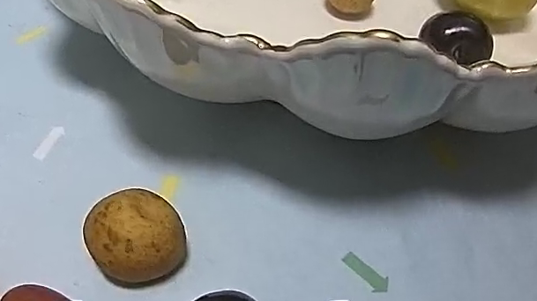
A gripper sweeps horizontally across the image from the right edge to the left edge. Which does it pass first, the dark plum or the tan speckled fruit at (136,235)?
Answer: The dark plum.
If you numbered the dark plum and the tan speckled fruit at (136,235) from left to right, which would get number 1: the tan speckled fruit at (136,235) or the dark plum?
Answer: The tan speckled fruit.
Which has less clearance from the photo's top edge, the tan speckled fruit at (136,235) or the dark plum?
Answer: The dark plum.
